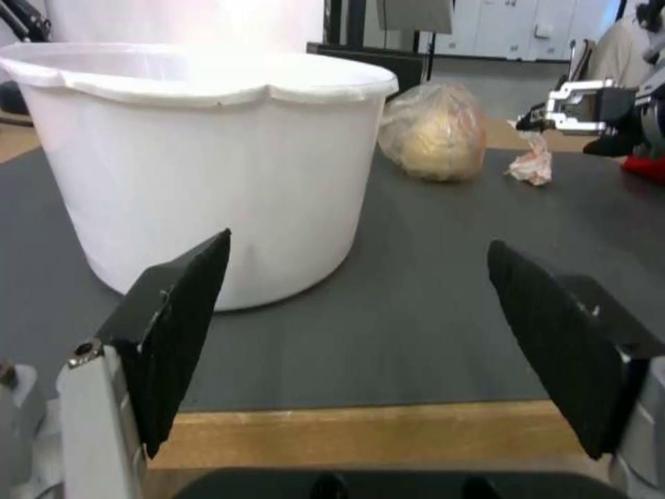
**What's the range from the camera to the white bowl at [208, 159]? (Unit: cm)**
About 14.5cm from the camera.

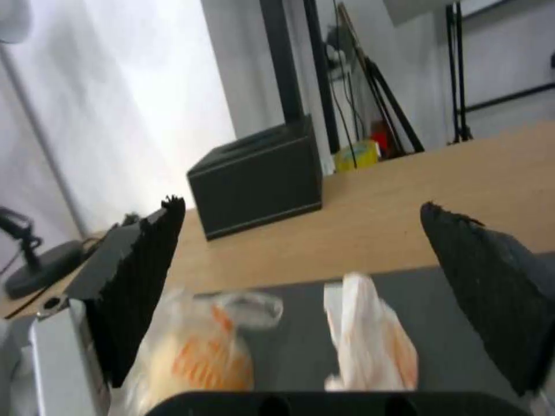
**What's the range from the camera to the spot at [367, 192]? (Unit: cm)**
About 40.4cm from the camera.

